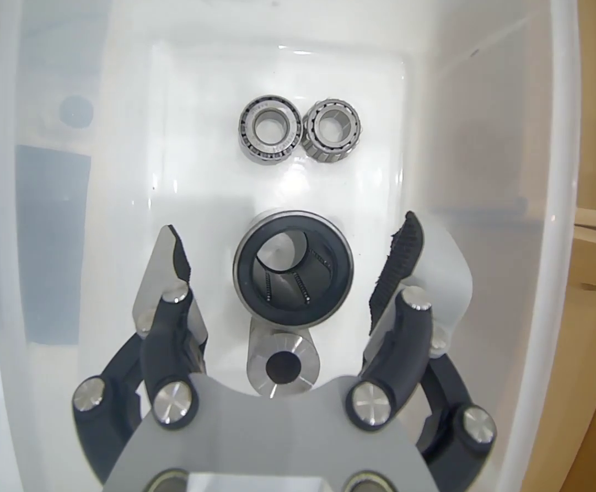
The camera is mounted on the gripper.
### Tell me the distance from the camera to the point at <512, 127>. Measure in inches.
It's about 4.1 in away.

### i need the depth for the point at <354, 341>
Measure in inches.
Somewhere near 7.7 in.

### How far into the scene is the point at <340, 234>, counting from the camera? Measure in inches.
Somewhere near 4.5 in.

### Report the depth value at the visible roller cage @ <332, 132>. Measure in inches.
That's 6.3 in.

